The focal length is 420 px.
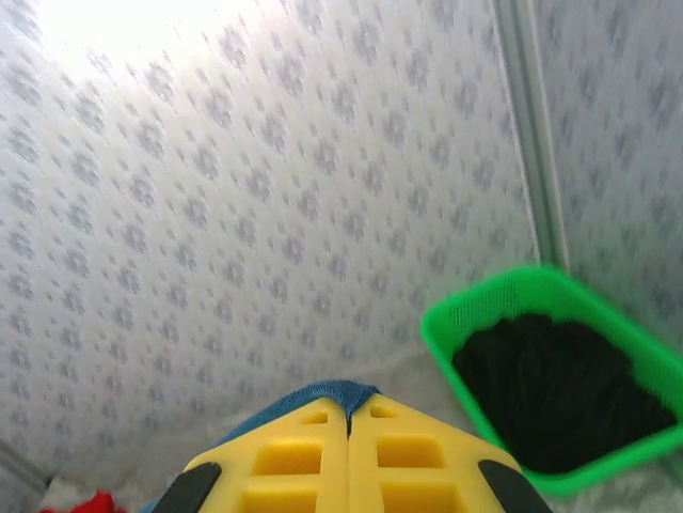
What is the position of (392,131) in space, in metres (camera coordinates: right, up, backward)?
(0.076, 0.194, -0.646)

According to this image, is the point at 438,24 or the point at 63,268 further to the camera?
the point at 63,268

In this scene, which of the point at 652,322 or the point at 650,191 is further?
the point at 652,322

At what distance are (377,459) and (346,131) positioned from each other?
0.62 meters

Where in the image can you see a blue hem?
[320,392]

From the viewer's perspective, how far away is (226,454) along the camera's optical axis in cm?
6.7

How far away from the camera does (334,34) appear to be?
0.57 m

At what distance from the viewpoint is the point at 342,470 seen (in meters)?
0.06

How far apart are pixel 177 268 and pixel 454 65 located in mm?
558

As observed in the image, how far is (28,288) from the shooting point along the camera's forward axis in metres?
0.72

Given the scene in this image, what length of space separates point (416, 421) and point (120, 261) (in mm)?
752

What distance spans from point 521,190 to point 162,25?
0.60 metres

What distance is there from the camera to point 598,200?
56.5 centimetres

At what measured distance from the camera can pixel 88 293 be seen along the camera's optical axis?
0.74 meters

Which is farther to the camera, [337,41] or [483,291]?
[483,291]

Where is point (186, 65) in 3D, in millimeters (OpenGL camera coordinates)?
(-219, 267, -579)

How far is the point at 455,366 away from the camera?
68.2cm

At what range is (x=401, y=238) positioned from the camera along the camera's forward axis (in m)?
0.74
